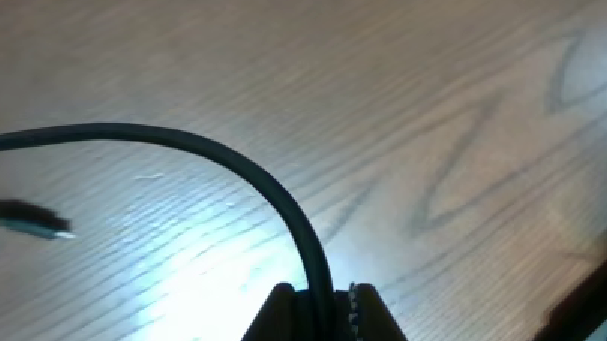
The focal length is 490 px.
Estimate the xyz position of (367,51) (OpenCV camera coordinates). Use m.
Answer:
(0.039, -0.071, 0.287)

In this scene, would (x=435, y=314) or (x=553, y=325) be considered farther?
(x=553, y=325)

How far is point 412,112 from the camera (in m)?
0.308

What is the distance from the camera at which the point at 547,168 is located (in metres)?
0.364

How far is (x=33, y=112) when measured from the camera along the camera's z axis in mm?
229

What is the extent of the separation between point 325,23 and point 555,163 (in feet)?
0.717

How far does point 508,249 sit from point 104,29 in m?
0.311

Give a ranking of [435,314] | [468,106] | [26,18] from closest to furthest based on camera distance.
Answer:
[26,18] < [468,106] < [435,314]

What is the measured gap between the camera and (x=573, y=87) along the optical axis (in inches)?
14.08

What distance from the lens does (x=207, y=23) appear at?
25.0 centimetres

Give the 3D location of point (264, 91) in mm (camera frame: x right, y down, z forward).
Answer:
(-21, -44, 268)

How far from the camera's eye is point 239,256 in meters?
0.284

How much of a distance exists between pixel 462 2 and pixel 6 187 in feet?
0.909

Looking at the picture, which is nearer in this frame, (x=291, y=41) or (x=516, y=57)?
(x=291, y=41)

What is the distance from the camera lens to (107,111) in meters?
0.241

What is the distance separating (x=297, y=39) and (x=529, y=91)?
183 millimetres

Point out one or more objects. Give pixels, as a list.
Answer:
- black cable [146, 135]

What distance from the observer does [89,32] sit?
230mm
